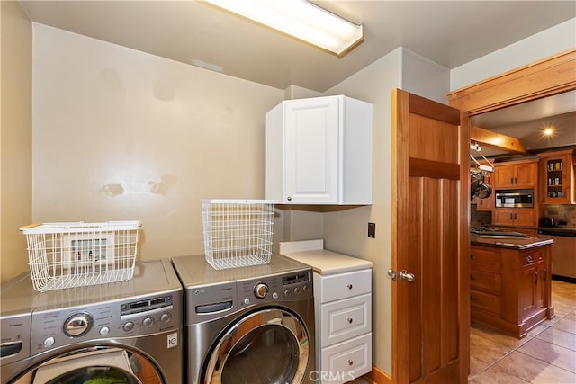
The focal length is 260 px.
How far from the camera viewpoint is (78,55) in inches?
66.1

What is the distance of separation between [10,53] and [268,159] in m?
1.56

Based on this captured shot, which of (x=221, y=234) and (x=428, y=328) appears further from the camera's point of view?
(x=221, y=234)

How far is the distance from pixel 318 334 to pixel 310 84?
79.8 inches

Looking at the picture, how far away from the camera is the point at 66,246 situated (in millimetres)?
1342

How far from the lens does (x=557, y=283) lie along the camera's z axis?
429cm

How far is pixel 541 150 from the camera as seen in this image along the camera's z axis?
4.68m

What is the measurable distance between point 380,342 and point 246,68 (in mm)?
2315

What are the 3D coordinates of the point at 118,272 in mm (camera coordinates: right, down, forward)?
(-944, 446, 1422)

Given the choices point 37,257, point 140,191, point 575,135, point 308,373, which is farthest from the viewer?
point 575,135

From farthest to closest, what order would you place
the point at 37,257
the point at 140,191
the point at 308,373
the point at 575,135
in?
the point at 575,135 → the point at 140,191 → the point at 308,373 → the point at 37,257

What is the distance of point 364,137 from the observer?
189cm

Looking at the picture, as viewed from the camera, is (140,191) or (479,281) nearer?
(140,191)

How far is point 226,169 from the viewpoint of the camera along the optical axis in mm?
2162

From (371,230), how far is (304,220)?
2.23ft

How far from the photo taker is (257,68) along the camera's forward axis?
206cm

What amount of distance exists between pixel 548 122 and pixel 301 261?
4.10 m

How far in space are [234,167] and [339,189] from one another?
943mm

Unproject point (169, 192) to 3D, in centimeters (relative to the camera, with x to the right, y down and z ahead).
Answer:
(-90, 1, 194)

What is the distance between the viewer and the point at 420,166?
5.54ft

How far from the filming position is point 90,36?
1694 millimetres

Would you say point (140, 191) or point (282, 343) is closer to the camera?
point (282, 343)

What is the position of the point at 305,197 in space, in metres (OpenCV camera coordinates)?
(0.13, 0.04, 1.85)
